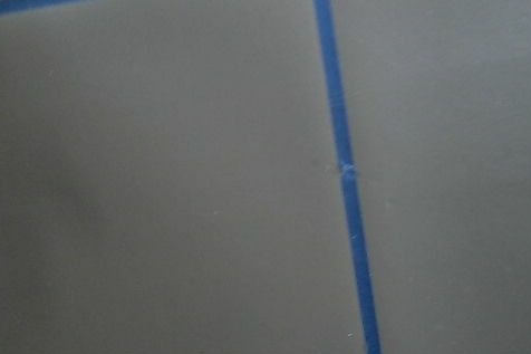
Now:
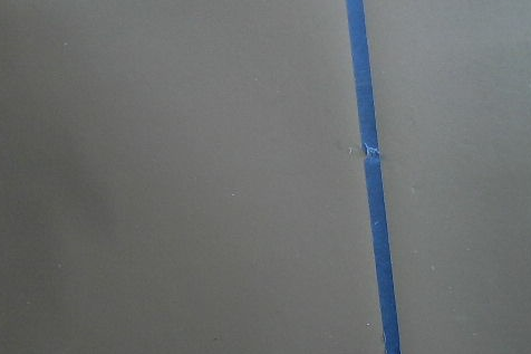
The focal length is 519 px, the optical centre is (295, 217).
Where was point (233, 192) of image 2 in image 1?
[216, 211]
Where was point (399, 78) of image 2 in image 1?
[371, 99]
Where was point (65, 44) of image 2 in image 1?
[50, 73]
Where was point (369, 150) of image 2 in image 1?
[345, 167]
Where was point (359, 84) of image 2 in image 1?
[333, 105]
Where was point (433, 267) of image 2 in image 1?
[410, 278]
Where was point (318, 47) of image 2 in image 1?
[293, 71]
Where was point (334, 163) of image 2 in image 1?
[311, 181]
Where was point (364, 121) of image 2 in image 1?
[339, 140]
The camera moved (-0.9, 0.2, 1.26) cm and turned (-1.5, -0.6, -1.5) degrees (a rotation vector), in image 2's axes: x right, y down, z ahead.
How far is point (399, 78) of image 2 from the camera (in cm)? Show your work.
Match in image 1: (371, 99)
Lens distortion: small
With the camera's turn undone = (371, 99) rotated by (1.5, 0.6, 1.5) degrees = (380, 87)
Parallax in x = 380 - 399 = -19 px
Pixels from centre = 380 - 295 = 85 px
Depth = (focal length * move right - pixels from centre * move ahead) / parallax = (519 * (-0.9) - 85 * 1.26) / (-19) = (-467.1 - 107.1) / (-19) = -574.2 / (-19) = 30.2 cm
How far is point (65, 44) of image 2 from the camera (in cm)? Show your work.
Match in image 1: (50, 73)
Lens distortion: small
With the camera's turn undone = (50, 73) rotated by (1.5, 0.6, 1.5) degrees = (59, 53)
Parallax in y = 53 - 44 = 9 px, too small to triangulate
Depth by eye ≈ 31.2 cm
